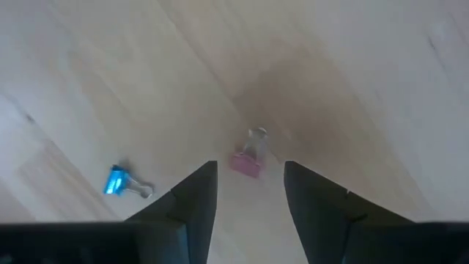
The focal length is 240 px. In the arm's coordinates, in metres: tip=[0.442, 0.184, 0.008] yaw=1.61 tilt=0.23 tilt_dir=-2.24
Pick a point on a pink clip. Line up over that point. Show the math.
Pink clip: at (247, 163)
Spot straight below the gripper: (258, 165)
Offset right in the image ≈ -0.006 m
Offset up in the image ≈ 0.001 m
Image right, in the arm's axes = (cos(yaw), sin(yaw)) = (cos(1.61), sin(1.61)) = (-0.039, 0.999)
Image up, in the arm's axes = (-sin(yaw), cos(yaw)) = (-0.999, -0.039)
Move = offset right × image right + offset up × image up = -0.006 × (-0.039, 0.999) + 0.001 × (-0.999, -0.039) = (-0.001, -0.006) m
Goal = tip + move = (0.442, 0.184) + (-0.001, -0.006) = (0.441, 0.178) m
Distance to move = √((-0.001)² + (-0.006)²) = 0.006 m
Lined up before moving (within 0.02 m)? 0.006 < 0.02, so yes
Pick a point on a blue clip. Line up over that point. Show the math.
Blue clip: at (118, 180)
Spot straight below the gripper: (258, 165)
Offset right in the image ≈ -0.070 m
Offset up in the image ≈ -0.009 m
Image right, in the arm's axes = (cos(yaw), sin(yaw)) = (cos(1.61), sin(1.61)) = (-0.039, 0.999)
Image up, in the arm's axes = (-sin(yaw), cos(yaw)) = (-0.999, -0.039)
Move = offset right × image right + offset up × image up = -0.070 × (-0.039, 0.999) + (-0.009) × (-0.999, -0.039) = (0.012, -0.070) m
Goal = tip + move = (0.442, 0.184) + (0.012, -0.070) = (0.454, 0.114) m
Distance to move = √(0.012² + (-0.070)²) = 0.071 m
Lined up before moving (within 0.02 m)? 0.071 ≥ 0.02, so no
